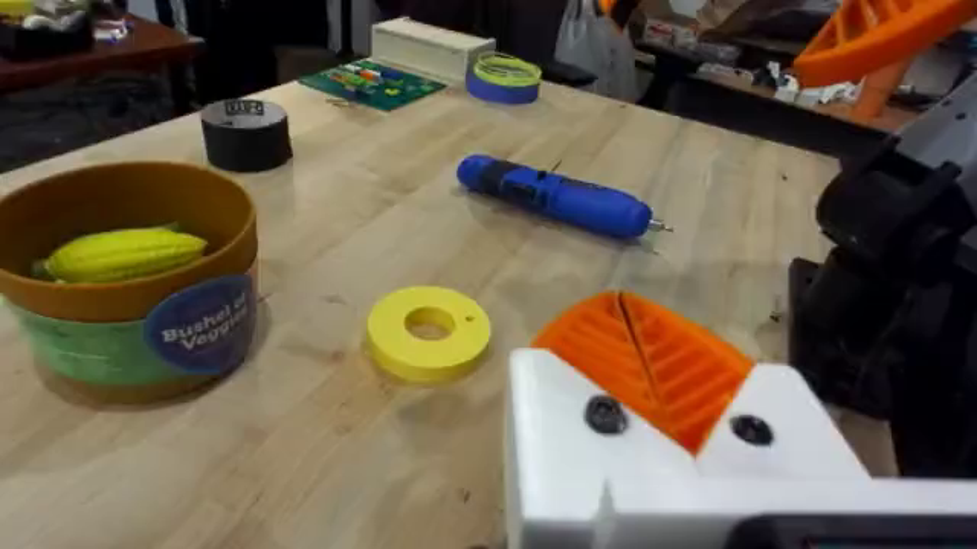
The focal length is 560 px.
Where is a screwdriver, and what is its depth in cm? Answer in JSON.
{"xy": [557, 195], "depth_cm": 55.7}
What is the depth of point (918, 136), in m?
0.38
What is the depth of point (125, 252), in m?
0.34
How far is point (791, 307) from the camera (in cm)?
49.7
